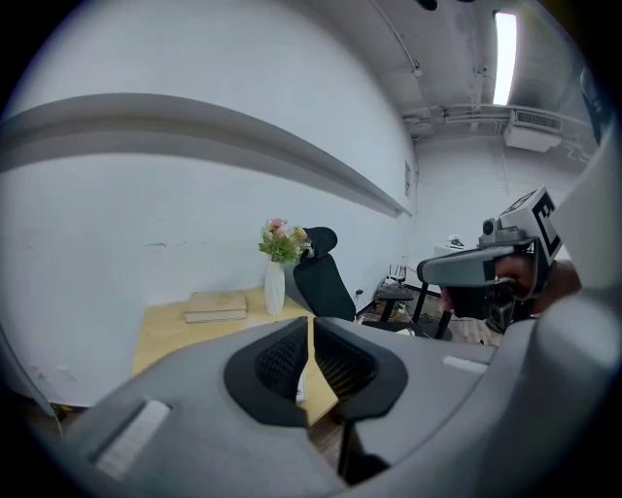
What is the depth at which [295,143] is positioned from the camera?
0.64 metres

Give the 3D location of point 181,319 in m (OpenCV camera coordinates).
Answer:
(-0.467, 0.259, 0.395)

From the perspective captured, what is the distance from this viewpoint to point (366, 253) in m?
1.59

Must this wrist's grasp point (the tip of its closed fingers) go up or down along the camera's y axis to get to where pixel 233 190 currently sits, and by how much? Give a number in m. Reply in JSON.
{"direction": "up", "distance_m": 0.313}

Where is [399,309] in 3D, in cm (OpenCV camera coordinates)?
(123.5, 86.1, 176.6)

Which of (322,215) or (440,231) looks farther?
(440,231)

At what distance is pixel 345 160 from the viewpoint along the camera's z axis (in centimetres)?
84.3

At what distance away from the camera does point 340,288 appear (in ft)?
3.04

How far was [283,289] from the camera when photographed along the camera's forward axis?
52.2 cm

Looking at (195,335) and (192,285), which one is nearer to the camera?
(195,335)

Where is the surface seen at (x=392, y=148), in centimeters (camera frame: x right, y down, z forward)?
(100.1, -122.9, 146.9)

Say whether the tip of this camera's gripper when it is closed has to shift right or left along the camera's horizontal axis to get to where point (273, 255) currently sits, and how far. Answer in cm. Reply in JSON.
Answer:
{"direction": "left", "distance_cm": 13.2}

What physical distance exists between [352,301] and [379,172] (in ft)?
3.86

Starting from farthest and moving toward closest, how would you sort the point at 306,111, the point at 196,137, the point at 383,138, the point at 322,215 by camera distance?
the point at 383,138, the point at 322,215, the point at 306,111, the point at 196,137

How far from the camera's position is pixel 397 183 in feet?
5.41

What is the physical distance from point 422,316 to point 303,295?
2156 mm

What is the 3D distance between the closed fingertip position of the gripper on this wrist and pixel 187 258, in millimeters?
647

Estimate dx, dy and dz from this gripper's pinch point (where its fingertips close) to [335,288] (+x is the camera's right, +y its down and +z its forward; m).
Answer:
(0.143, 0.194, 0.758)

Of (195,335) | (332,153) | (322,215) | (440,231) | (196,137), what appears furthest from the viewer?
(440,231)

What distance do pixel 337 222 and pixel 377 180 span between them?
0.58 metres

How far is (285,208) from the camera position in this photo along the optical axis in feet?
2.60

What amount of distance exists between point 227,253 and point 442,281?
71.6 centimetres

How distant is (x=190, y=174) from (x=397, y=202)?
6.930 feet

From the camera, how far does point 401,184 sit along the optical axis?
1.83 metres

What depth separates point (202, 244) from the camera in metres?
0.54

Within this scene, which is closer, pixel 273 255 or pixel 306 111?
pixel 273 255

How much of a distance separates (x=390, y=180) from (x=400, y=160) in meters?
0.71
